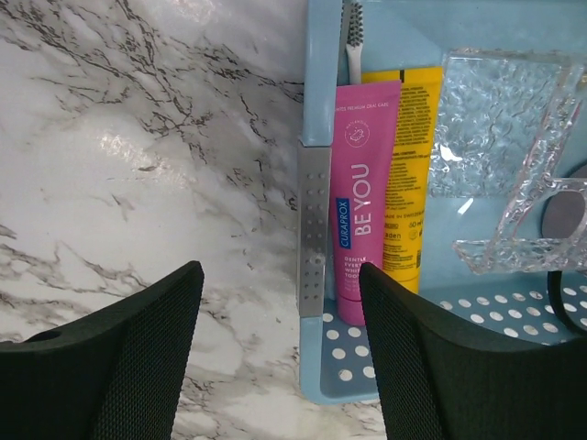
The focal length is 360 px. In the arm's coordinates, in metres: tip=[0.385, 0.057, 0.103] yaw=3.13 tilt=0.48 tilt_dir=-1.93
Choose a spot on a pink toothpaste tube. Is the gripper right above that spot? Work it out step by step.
Pink toothpaste tube: at (362, 203)
Where the gripper would land: (261, 198)
Gap right in the picture ≈ 0.052 m
Gap up in the picture ≈ 0.009 m
Picture right, in the arm's axes = (cos(yaw), sin(yaw)) = (cos(3.13), sin(3.13)) = (-1.000, 0.012)
Picture up, in the arm's axes = (-sin(yaw), cos(yaw)) = (-0.012, -1.000)
Move = gap right * picture right + gap up * picture up = 0.052 * (-1.000, 0.012) + 0.009 * (-0.012, -1.000) = (-0.052, -0.008) m
Goal = tip + move = (0.385, 0.057) + (-0.052, -0.008) = (0.333, 0.049) m
Length of the move = sqrt((-0.052)^2 + (-0.008)^2) = 0.053 m
Lined up (within 0.02 m)? 0.053 >= 0.02, so no
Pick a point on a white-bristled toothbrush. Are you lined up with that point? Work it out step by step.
White-bristled toothbrush: at (353, 41)
Where the gripper would land: (261, 198)
Gap right in the picture ≈ 0.048 m
Gap up in the picture ≈ 0.089 m
Picture right, in the arm's axes = (cos(yaw), sin(yaw)) = (cos(3.13), sin(3.13)) = (-1.000, 0.012)
Picture up, in the arm's axes = (-sin(yaw), cos(yaw)) = (-0.012, -1.000)
Move = gap right * picture right + gap up * picture up = 0.048 * (-1.000, 0.012) + 0.089 * (-0.012, -1.000) = (-0.049, -0.088) m
Goal = tip + move = (0.385, 0.057) + (-0.049, -0.088) = (0.336, -0.031) m
Length of the move = sqrt((-0.049)^2 + (-0.088)^2) = 0.101 m
Lined up (within 0.02 m)? 0.101 >= 0.02, so no
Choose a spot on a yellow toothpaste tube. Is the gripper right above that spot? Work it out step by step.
Yellow toothpaste tube: at (408, 183)
Where the gripper would land: (261, 198)
Gap right in the picture ≈ 0.084 m
Gap up in the picture ≈ 0.014 m
Picture right, in the arm's axes = (cos(yaw), sin(yaw)) = (cos(3.13), sin(3.13)) = (-1.000, 0.012)
Picture up, in the arm's axes = (-sin(yaw), cos(yaw)) = (-0.012, -1.000)
Move = gap right * picture right + gap up * picture up = 0.084 * (-1.000, 0.012) + 0.014 * (-0.012, -1.000) = (-0.084, -0.013) m
Goal = tip + move = (0.385, 0.057) + (-0.084, -0.013) = (0.301, 0.044) m
Length of the move = sqrt((-0.084)^2 + (-0.013)^2) = 0.085 m
Lined up (within 0.02 m)? 0.085 >= 0.02, so no
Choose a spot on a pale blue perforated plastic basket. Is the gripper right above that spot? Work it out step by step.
Pale blue perforated plastic basket: at (316, 92)
Where the gripper would land: (261, 198)
Gap right in the picture ≈ 0.012 m
Gap up in the picture ≈ 0.070 m
Picture right, in the arm's axes = (cos(yaw), sin(yaw)) = (cos(3.13), sin(3.13)) = (-1.000, 0.012)
Picture up, in the arm's axes = (-sin(yaw), cos(yaw)) = (-0.012, -1.000)
Move = gap right * picture right + gap up * picture up = 0.012 * (-1.000, 0.012) + 0.070 * (-0.012, -1.000) = (-0.013, -0.070) m
Goal = tip + move = (0.385, 0.057) + (-0.013, -0.070) = (0.372, -0.013) m
Length of the move = sqrt((-0.013)^2 + (-0.070)^2) = 0.071 m
Lined up (within 0.02 m)? 0.071 >= 0.02, so no
